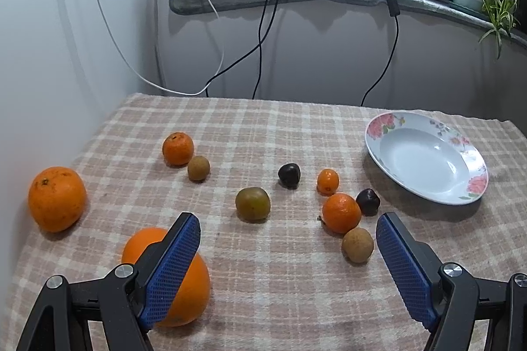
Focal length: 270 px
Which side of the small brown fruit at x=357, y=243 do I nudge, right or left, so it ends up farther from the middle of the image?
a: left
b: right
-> a
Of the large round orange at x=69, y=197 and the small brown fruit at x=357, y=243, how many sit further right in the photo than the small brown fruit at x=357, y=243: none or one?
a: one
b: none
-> b
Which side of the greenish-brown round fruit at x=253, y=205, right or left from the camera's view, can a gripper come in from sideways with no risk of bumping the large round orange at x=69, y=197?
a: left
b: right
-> b
